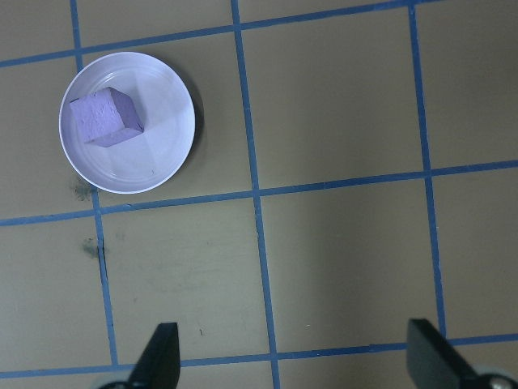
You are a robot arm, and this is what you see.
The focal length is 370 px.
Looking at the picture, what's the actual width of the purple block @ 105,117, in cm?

Approximately 8.4cm.

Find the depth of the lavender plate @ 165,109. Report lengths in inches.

It's 21.4in away.

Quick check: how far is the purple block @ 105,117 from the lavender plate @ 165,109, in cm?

Approximately 8.7cm.

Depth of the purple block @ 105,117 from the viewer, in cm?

Around 49.0cm.

